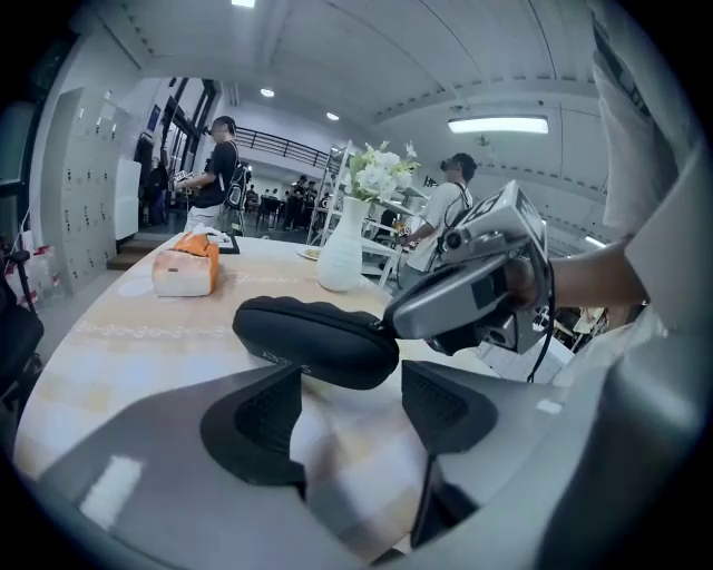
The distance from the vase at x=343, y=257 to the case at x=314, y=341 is 25.6cm.
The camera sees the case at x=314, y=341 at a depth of 10.4cm.
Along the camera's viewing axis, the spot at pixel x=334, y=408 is 13.6cm out.
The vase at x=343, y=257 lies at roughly 34.4cm from the camera.
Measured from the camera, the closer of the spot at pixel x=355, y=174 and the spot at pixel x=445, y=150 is the spot at pixel x=355, y=174.
